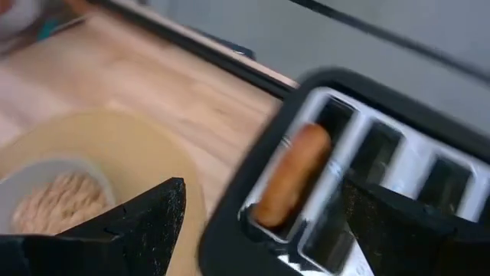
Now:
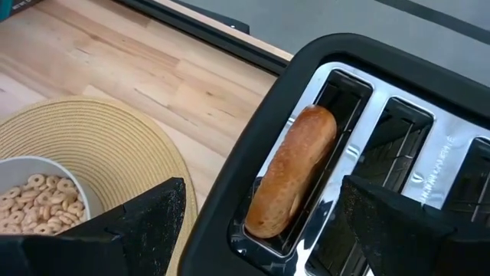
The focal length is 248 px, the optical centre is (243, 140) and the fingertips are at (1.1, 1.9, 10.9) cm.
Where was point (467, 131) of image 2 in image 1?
[429, 147]
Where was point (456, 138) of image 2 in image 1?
[421, 152]
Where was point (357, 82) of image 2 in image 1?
[344, 105]
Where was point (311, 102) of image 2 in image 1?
[308, 120]
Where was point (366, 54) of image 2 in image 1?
[353, 84]
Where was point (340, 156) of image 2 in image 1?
[332, 165]
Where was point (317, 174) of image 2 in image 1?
[313, 179]
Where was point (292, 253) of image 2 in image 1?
[292, 240]
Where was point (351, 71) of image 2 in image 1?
[340, 96]
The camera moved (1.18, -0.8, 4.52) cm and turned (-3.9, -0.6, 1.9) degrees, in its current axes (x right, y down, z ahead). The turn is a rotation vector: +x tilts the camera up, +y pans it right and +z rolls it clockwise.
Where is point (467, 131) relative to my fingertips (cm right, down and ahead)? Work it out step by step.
Same point in image 1: (429, 147)
Lens distortion: small
Without the rotation = (429, 147) rotated by (3.9, 0.6, -1.9) degrees = (433, 124)
Parallax in x = 433 - 467 = -34 px
Pixels from centre = 433 - 243 = 190 px
Depth = (focal length · move right - pixels from centre · move ahead) / parallax = (248 · 1.18 - 190 · 4.52) / (-34) = (292.64 - 858.8) / (-34) = -566.16 / (-34) = 16.7 cm
Right of the camera ≈ 15.3 cm
Down from the camera ≈ -0.6 cm
Offset = (right, down, depth) - fingertips = (15.3, -0.6, 16.7) - (1.1, 1.9, 10.9) = (14.2, -2.5, 5.8) cm
If I closed now, would that point be between the fingertips? no
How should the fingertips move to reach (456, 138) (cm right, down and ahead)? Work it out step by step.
Same point in image 1: (421, 152)
Lens distortion: small
Without the rotation = (421, 152) rotated by (3.9, 0.6, -1.9) degrees = (425, 129)
Parallax in x = 425 - 456 = -31 px
Pixels from centre = 425 - 243 = 182 px
Depth = (focal length · move right - pixels from centre · move ahead) / parallax = (248 · 1.18 - 182 · 4.52) / (-31) = (292.64 - 822.64) / (-31) = -530 / (-31) = 17.1 cm
Right of the camera ≈ 14.9 cm
Down from the camera ≈ -0.1 cm
Offset = (right, down, depth) - fingertips = (14.9, -0.1, 17.1) - (1.1, 1.9, 10.9) = (13.8, -2.0, 6.2) cm
If I closed now, would that point be between the fingertips? no
